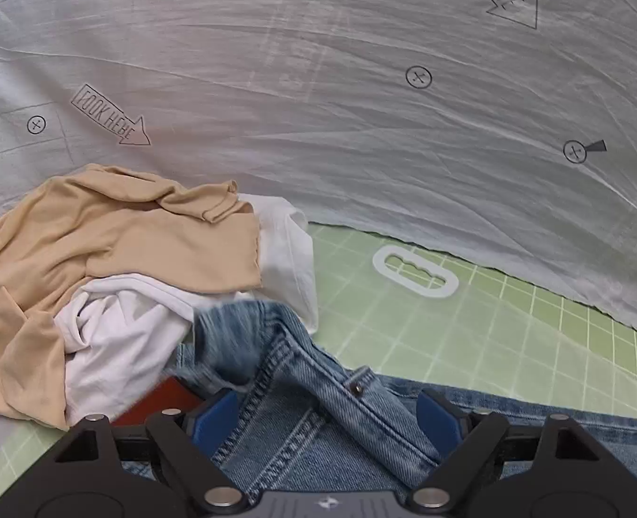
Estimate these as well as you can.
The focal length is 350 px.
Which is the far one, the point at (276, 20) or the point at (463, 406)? the point at (276, 20)
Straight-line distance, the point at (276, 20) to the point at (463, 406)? 45.4 cm
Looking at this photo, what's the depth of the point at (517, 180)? 34.9 cm
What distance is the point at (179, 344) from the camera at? 27.8 cm
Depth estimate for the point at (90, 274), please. 30.2 cm
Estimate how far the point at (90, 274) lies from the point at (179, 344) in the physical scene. 12.9 cm
